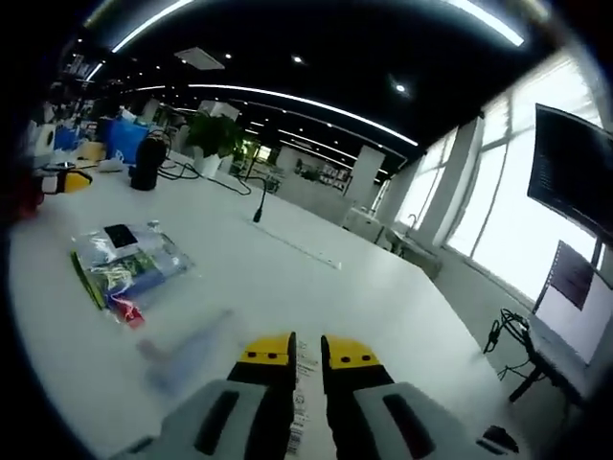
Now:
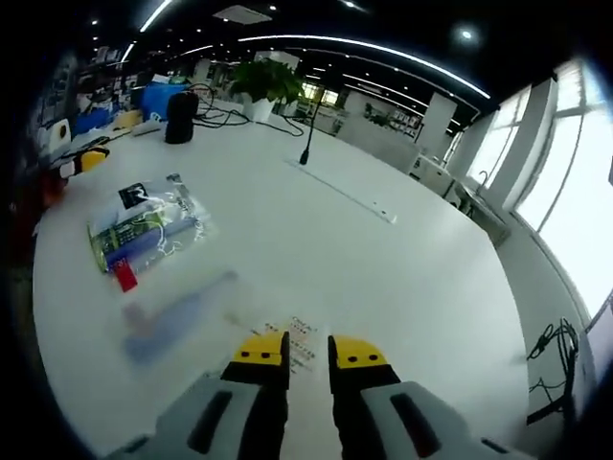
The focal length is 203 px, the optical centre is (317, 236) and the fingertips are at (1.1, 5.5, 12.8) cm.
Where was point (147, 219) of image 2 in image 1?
[139, 261]
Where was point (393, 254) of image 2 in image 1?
[346, 292]
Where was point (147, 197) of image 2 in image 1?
[136, 240]
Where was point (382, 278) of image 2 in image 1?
[344, 309]
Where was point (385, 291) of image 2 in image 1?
[349, 319]
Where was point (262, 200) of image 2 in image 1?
[234, 253]
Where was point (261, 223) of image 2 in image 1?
[240, 272]
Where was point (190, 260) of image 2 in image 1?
[185, 302]
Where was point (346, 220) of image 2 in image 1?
[304, 269]
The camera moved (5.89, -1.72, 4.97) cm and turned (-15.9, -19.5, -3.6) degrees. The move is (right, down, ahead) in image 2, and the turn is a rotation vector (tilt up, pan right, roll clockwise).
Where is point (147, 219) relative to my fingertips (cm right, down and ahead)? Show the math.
In image 1: (139, 261)
Lens distortion: large, but it has little effect on this depth
With the camera's turn undone = (139, 261) rotated by (15.9, 19.5, 3.6) degrees = (236, 197)
Parallax in x = 236 - 147 = 89 px
Pixels from centre = 236 - 317 = -81 px
Depth = (focal length * move right - pixels from centre * move ahead) / parallax = (203 * 5.89 - (-81) * 4.97) / 89 = (1195.67 - (-402.57)) / 89 = 1598.24 / 89 = 18.0 cm
Right of the camera ~ -20.6 cm
Down from the camera ~ -2.0 cm
Offset = (right, down, depth) - fingertips = (-20.6, -2.0, 18.0) - (1.1, 5.5, 12.8) = (-21.7, -7.5, 5.2) cm
Between the fingers? no
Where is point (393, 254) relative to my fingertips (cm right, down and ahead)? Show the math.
In image 1: (346, 292)
Lens distortion: too large to triangulate
Estimated depth ~ 30.7 cm
Right of the camera ~ 12.1 cm
Down from the camera ~ 2.9 cm
Offset = (right, down, depth) - fingertips = (12.1, 2.9, 30.7) - (1.1, 5.5, 12.8) = (11.0, -2.6, 17.9) cm
Between the fingers? no
